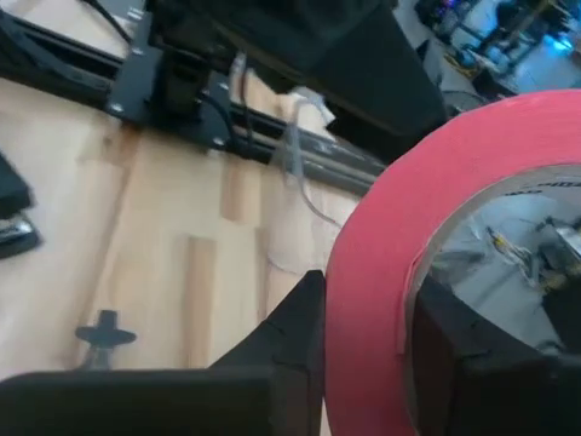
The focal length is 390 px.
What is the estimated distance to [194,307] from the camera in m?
0.351

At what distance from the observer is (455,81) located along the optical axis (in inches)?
156.07

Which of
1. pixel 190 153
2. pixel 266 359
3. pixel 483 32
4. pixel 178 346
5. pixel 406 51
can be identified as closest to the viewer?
pixel 266 359

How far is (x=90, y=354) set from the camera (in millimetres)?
294

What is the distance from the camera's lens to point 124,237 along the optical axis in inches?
14.22

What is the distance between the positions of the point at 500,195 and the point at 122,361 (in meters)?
0.298

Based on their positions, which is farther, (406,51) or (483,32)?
(483,32)

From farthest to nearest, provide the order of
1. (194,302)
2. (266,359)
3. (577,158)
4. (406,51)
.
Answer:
1. (194,302)
2. (406,51)
3. (577,158)
4. (266,359)

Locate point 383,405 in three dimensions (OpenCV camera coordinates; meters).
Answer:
(0.020, 0.041, 0.084)

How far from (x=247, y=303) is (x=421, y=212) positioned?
0.309m

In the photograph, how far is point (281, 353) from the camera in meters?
0.063

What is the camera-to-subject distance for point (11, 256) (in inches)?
12.21

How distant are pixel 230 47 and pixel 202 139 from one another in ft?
0.345

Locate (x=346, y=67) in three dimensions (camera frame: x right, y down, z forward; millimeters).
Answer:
(16, -41, 106)

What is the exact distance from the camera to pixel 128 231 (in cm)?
36.6

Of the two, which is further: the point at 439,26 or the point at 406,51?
the point at 439,26

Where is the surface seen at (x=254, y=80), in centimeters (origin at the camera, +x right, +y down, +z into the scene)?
(-5.1, -20.3, 58.9)

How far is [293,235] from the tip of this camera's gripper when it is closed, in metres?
0.347

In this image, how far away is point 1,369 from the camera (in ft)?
0.882

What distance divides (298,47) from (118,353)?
0.910 feet

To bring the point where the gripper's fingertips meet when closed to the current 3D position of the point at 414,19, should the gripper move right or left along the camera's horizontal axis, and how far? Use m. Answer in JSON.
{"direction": "right", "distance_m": 1.413}

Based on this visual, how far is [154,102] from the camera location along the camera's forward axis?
437mm

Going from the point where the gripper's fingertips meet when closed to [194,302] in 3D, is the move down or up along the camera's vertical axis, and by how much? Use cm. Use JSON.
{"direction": "down", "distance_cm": 5.5}

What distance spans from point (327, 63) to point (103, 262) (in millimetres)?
296

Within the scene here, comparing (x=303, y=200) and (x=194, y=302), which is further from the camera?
(x=303, y=200)

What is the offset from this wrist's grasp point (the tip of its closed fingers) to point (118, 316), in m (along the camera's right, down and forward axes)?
(-0.154, 0.058, 0.212)
